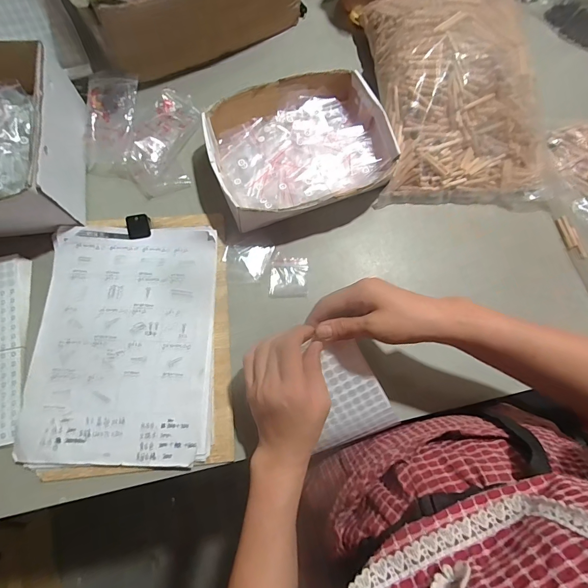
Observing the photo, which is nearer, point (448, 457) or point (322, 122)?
point (448, 457)

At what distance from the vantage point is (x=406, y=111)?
0.50 meters

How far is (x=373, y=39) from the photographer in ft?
1.82

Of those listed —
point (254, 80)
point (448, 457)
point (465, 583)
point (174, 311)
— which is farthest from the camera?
point (254, 80)

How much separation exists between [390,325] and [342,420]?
0.15 meters

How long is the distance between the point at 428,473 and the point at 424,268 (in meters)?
0.28

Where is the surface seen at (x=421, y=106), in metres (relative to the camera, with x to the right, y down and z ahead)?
(0.175, -0.257, 0.485)

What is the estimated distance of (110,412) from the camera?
414 mm

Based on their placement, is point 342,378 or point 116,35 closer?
point 342,378

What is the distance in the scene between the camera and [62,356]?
430mm

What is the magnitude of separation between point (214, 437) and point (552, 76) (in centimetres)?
87.3

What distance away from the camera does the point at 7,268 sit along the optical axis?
1.475ft

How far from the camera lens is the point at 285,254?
49.2 centimetres

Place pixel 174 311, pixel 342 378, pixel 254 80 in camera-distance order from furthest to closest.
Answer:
pixel 254 80 > pixel 174 311 > pixel 342 378

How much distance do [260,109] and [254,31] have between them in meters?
0.16

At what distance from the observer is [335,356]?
1.310 feet

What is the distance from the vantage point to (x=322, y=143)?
50.8 cm

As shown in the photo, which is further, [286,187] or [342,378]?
[286,187]

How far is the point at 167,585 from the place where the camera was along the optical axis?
43.70 inches

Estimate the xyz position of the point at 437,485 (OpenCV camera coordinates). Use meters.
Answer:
(0.128, 0.170, 0.314)

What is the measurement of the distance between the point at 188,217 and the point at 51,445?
0.32 m

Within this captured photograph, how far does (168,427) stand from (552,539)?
36.7 cm

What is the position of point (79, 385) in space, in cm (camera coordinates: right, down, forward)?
(-25.6, 11.0, 42.1)
